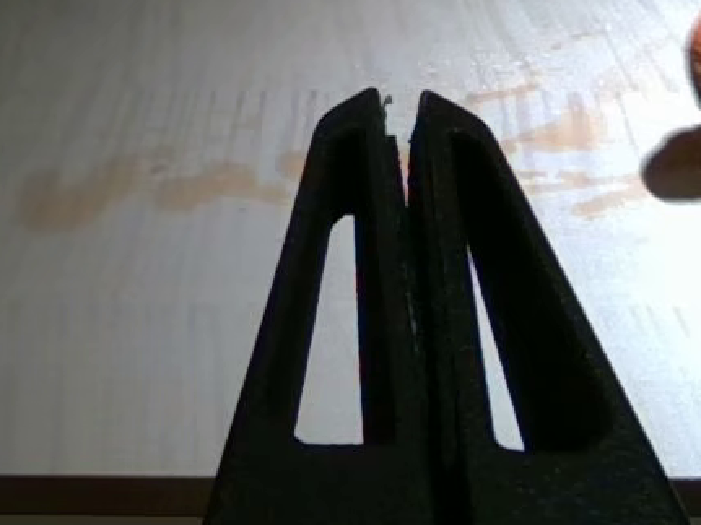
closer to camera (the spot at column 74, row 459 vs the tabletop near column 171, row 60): the spot at column 74, row 459
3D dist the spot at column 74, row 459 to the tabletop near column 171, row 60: 212 mm
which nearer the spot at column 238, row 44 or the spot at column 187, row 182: the spot at column 187, row 182
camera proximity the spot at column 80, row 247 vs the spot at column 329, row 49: the spot at column 80, row 247
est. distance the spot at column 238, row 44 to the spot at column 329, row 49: 42 mm
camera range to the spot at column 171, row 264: 379 mm
